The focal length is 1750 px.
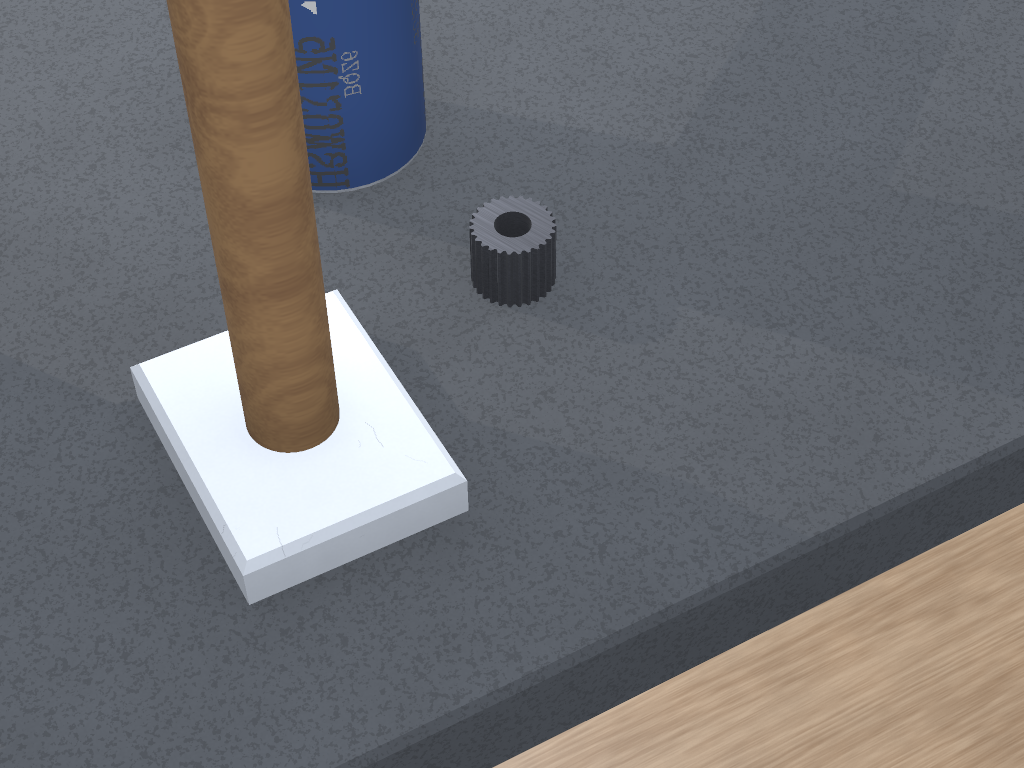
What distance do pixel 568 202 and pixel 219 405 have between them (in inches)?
4.84

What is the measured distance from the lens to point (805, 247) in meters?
0.470

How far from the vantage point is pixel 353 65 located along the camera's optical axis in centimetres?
45.1

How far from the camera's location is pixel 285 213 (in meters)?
0.352

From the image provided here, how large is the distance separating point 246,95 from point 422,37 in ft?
0.705

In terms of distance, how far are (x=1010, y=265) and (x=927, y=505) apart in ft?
0.271

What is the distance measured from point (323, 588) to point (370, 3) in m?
0.149

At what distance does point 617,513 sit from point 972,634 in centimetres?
83.6

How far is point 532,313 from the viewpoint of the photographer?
1.492 ft

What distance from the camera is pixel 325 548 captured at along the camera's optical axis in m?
0.391

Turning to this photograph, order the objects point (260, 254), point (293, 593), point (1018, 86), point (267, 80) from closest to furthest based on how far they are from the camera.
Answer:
1. point (267, 80)
2. point (260, 254)
3. point (293, 593)
4. point (1018, 86)

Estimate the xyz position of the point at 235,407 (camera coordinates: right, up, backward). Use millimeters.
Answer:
(-66, -6, -414)

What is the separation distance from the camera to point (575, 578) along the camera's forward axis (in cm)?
39.8

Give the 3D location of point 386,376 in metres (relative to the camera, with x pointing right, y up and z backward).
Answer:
(-0.030, 0.002, -0.420)

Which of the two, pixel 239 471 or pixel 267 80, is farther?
pixel 239 471

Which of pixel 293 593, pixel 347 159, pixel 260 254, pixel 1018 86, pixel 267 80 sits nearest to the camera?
pixel 267 80

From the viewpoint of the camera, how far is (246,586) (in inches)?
15.20

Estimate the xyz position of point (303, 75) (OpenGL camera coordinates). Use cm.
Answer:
(-5.4, 8.0, -45.1)

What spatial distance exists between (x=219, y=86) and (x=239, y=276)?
0.050 m

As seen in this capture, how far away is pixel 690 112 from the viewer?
1.671ft

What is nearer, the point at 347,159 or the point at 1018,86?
the point at 347,159

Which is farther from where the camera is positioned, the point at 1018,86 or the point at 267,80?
the point at 1018,86

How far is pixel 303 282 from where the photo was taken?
1.208ft
